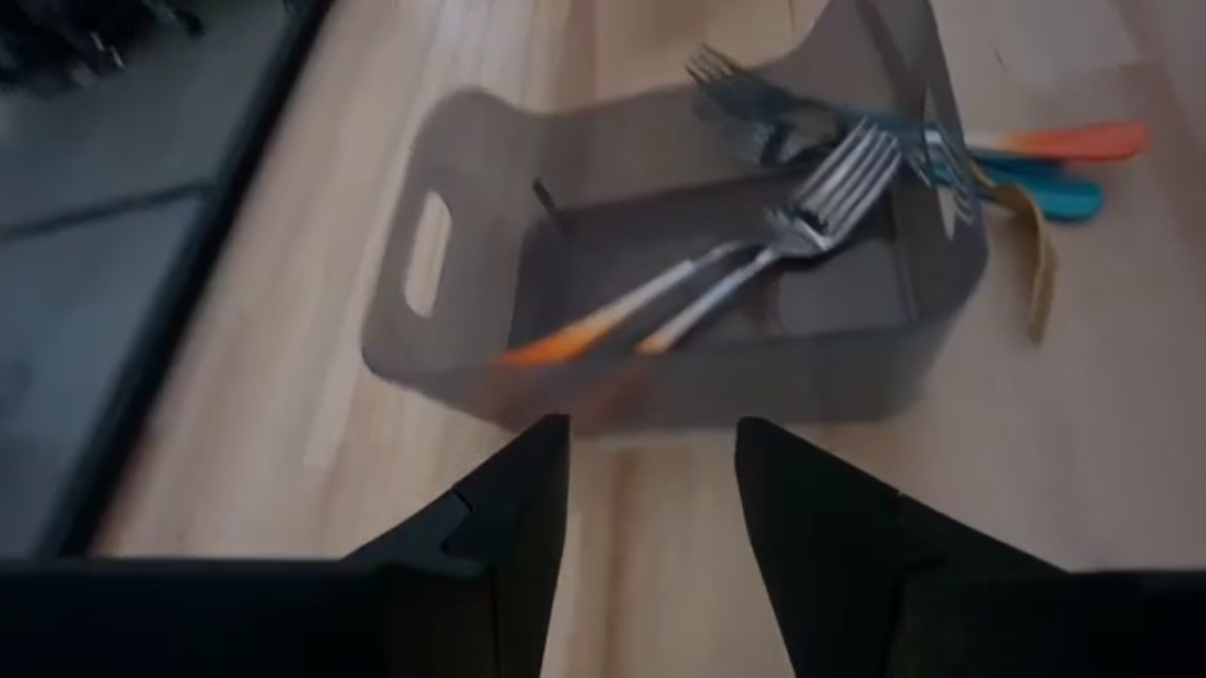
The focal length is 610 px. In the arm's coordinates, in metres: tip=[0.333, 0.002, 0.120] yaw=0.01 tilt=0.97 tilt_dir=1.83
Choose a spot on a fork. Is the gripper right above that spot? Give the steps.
Fork: pixel (811, 223)
Spot straight below the gripper: (763, 589)
Offset right in the picture: about 0.042 m
Offset up in the picture: about 0.141 m
Picture right, in the arm's axes = (cos(yaw), sin(yaw)) = (cos(0.01), sin(0.01)) = (1.000, 0.010)
Picture up, in the arm's axes = (-sin(yaw), cos(yaw)) = (-0.010, 1.000)
Move = offset right * picture right + offset up * picture up = 0.042 * (1.000, 0.010) + 0.141 * (-0.010, 1.000) = (0.041, 0.141) m
Goal = tip + move = (0.333, 0.002) + (0.041, 0.141) = (0.374, 0.143) m
Distance to move = sqrt(0.041^2 + 0.141^2) = 0.147 m
Lined up (within 0.02 m)? 0.147 >= 0.02, so no
